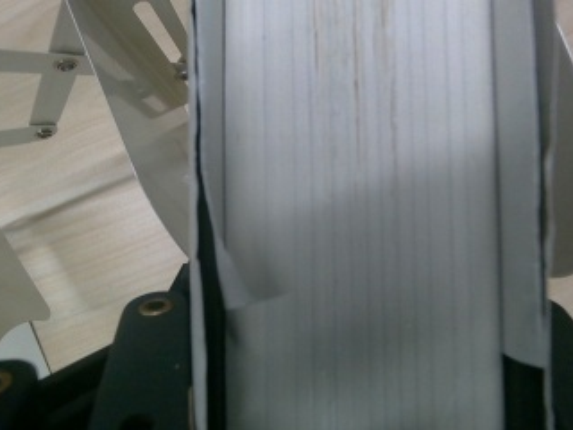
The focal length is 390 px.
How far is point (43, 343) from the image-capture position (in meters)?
0.244

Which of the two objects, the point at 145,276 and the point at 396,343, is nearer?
the point at 396,343

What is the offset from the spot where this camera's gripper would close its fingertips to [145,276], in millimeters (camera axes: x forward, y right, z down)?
(136, -100, 34)

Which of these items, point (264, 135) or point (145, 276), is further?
point (145, 276)

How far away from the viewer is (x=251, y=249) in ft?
0.228

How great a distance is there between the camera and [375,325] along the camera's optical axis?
2.65 inches

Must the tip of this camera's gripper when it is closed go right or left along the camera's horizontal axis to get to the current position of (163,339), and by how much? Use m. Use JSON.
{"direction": "left", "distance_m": 0.030}

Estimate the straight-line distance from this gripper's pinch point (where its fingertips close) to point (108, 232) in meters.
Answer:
0.185

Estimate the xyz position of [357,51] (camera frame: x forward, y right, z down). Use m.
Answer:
(0.068, 0.012, -0.029)

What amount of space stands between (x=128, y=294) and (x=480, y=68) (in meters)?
0.239

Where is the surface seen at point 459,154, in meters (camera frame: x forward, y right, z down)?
(0.066, 0.029, -0.010)

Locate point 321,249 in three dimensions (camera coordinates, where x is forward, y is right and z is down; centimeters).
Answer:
(6.8, 0.6, 0.6)

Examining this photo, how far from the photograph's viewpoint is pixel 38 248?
0.812 feet

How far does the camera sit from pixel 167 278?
249 mm

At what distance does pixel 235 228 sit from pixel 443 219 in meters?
0.036

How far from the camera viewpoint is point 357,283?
2.66 inches

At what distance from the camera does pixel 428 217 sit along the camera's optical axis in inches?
2.62

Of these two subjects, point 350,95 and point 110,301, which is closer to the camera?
point 350,95

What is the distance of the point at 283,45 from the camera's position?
0.069 metres

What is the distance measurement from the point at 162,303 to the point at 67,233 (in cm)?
20.8

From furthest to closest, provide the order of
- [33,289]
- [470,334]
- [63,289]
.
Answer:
[63,289], [33,289], [470,334]

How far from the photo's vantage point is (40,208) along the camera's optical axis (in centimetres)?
24.9

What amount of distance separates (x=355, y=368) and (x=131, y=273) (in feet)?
0.699

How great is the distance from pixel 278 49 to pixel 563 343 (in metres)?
0.071

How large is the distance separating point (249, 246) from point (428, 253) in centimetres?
3.1

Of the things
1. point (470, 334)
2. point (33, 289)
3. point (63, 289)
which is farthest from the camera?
point (63, 289)

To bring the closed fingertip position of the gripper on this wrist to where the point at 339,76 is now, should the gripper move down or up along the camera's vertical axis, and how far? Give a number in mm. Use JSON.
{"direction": "up", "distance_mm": 31}
